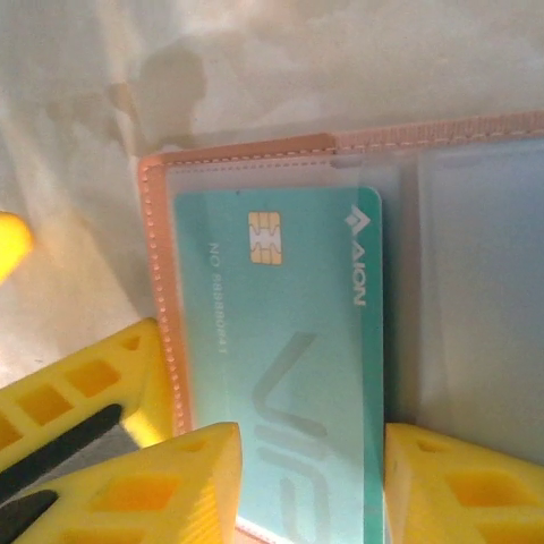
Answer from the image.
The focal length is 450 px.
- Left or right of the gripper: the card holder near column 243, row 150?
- Left.
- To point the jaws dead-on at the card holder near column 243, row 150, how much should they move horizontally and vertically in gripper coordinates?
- Left by 1.6 centimeters; up by 5.4 centimeters.
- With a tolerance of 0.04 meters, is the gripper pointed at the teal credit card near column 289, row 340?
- Yes.
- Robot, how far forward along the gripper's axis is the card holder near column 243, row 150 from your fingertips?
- ~3.6 centimeters.
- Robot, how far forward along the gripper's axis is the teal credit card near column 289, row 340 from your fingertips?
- ~1.1 centimeters.
